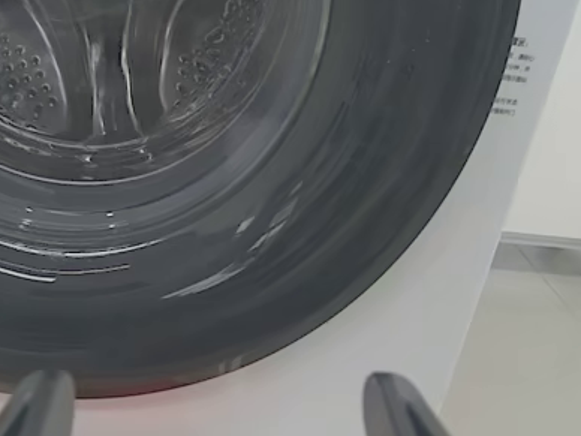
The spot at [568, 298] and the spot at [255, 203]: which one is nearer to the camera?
spot at [255, 203]

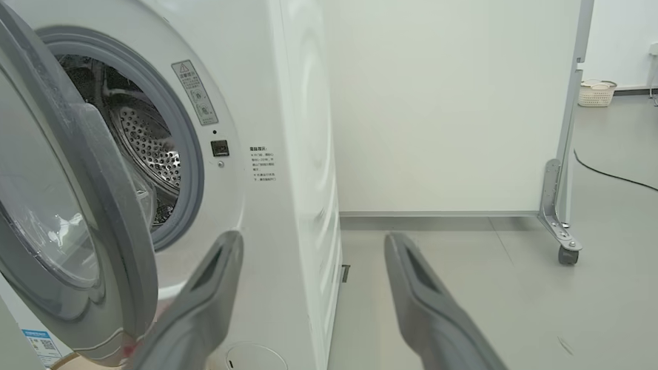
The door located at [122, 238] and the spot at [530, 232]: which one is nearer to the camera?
door located at [122, 238]

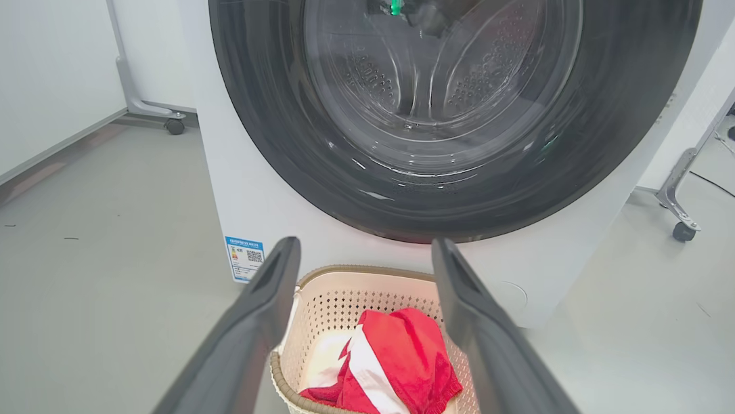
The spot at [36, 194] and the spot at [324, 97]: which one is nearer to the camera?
spot at [324, 97]

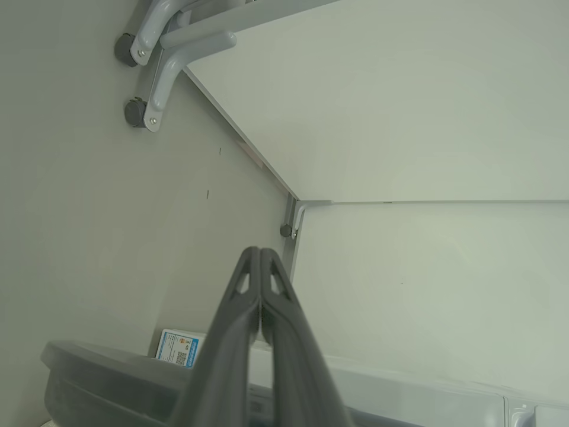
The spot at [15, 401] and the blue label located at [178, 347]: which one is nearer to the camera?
spot at [15, 401]

